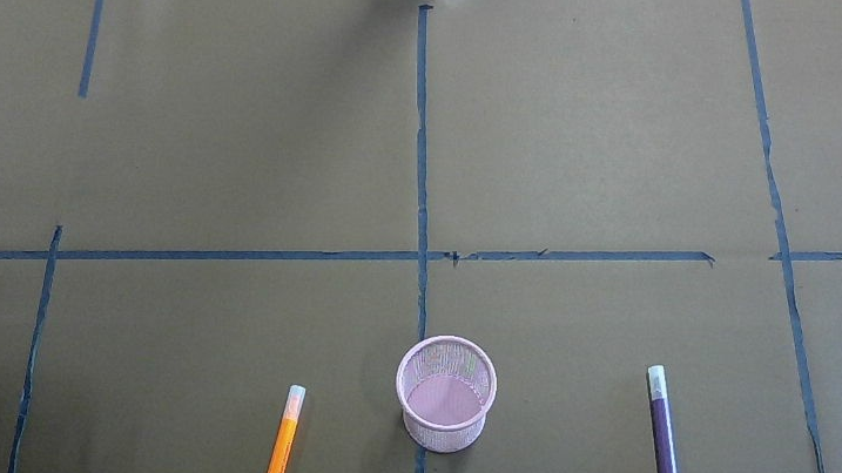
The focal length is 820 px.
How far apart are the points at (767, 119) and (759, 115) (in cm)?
1.0
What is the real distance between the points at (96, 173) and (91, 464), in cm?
33.9
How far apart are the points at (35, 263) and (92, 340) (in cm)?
11.8
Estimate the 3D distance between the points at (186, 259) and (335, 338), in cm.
19.2
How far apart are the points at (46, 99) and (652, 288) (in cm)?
73.6
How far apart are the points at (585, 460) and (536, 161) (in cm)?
35.1
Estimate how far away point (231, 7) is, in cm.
102.0
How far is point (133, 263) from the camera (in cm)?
89.2
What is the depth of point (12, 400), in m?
0.83
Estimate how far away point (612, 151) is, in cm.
95.0
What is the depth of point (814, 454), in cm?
82.3
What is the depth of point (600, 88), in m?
0.98
